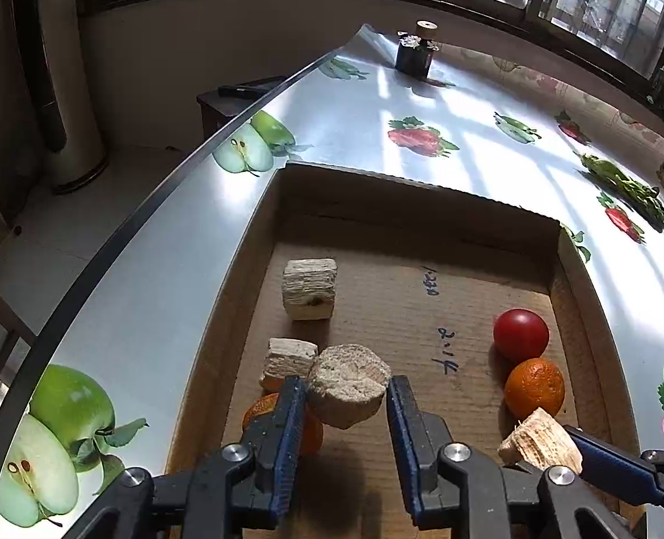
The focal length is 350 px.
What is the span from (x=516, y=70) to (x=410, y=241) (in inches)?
20.47

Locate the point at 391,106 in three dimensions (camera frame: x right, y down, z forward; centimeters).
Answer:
(7.0, -19.9, 38.7)

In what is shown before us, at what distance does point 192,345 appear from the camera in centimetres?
16.5

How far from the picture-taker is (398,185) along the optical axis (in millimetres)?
211

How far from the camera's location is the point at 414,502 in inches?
2.49

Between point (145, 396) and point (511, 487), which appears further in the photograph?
point (145, 396)

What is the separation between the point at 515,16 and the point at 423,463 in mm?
1403

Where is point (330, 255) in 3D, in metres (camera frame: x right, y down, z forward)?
(-0.001, -0.009, 0.210)

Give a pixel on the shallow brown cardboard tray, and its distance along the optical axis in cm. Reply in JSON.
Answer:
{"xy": [407, 196], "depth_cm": 21.5}

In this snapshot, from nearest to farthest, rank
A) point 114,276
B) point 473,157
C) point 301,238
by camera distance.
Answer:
point 114,276
point 301,238
point 473,157

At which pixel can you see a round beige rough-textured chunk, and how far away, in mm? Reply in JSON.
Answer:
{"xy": [348, 392], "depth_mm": 110}

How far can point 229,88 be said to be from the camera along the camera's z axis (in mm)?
1006

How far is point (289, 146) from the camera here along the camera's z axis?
0.288 metres

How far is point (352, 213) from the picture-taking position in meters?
0.227

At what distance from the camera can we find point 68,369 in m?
0.127

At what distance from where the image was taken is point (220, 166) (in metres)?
0.230

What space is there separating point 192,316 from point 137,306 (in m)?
0.031

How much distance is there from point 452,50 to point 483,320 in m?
0.553

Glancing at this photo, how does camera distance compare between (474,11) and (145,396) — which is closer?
(145,396)
